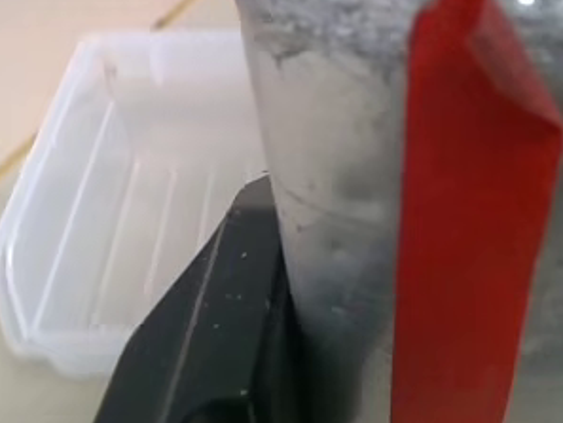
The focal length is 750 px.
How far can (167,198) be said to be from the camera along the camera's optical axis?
0.262 meters

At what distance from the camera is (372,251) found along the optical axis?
5.7 cm

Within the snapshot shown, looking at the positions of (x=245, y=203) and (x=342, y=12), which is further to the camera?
(x=245, y=203)

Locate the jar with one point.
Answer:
[543,200]

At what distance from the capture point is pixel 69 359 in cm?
21.6

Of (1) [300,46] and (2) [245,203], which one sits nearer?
(1) [300,46]

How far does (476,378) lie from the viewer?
0.196ft

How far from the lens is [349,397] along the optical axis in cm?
6.8

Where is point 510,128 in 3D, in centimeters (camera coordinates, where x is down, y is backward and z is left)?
(-0.6, -5.2, -1.6)

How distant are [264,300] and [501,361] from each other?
0.021 meters

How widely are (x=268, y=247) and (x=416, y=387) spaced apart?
0.020m

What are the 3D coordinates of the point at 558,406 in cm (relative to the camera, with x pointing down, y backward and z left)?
(1.6, -6.1, -2.3)

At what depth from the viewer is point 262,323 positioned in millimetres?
66

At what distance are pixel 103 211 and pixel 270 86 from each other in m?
0.207

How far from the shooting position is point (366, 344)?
63 millimetres

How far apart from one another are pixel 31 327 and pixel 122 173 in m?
0.067

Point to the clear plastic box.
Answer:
(127, 200)

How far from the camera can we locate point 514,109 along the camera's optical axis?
0.168 feet
